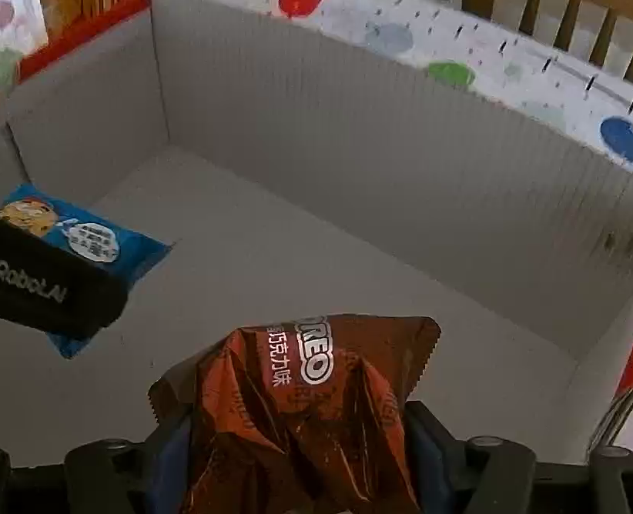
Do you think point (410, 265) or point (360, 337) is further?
point (410, 265)

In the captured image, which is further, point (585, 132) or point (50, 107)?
point (585, 132)

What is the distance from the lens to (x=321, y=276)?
28.6cm

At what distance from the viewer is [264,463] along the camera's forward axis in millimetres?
124

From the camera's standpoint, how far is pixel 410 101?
0.232 meters

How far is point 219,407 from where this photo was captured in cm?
12.9

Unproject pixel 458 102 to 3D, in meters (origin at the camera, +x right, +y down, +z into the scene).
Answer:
(0.056, -0.061, 0.220)

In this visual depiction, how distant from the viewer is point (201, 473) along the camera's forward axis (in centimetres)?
12.3

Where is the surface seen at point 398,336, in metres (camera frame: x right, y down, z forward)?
(0.021, 0.020, 0.143)

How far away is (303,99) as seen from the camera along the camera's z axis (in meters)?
0.267

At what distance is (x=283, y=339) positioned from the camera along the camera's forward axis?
0.455 ft

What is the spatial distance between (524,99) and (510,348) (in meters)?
0.217

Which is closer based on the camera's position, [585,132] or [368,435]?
[368,435]

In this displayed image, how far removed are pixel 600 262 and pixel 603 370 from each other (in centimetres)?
5.2

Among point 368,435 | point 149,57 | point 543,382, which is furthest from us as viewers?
point 149,57

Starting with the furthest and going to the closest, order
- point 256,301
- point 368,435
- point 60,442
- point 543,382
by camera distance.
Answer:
1. point 256,301
2. point 543,382
3. point 60,442
4. point 368,435

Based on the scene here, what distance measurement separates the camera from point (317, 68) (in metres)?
0.250

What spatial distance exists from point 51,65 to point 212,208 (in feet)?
0.387

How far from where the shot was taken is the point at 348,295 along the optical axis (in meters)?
0.279

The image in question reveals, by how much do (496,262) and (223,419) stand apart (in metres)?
0.168

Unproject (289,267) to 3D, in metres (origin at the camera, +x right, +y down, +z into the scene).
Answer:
(-0.013, 0.005, 0.290)

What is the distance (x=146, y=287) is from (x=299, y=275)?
7.7 cm

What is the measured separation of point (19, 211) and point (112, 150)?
12.5 cm
